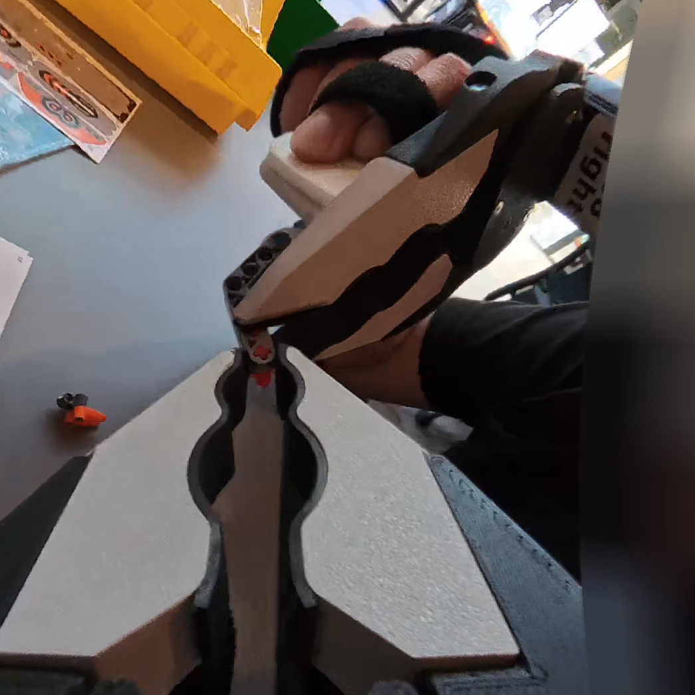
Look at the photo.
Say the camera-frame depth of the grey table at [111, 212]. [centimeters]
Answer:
42.5 cm.
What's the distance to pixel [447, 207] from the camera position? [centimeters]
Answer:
18.2 cm.
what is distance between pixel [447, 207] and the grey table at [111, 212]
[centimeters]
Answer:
33.6 cm.
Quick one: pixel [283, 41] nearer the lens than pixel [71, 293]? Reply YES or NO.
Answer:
NO.
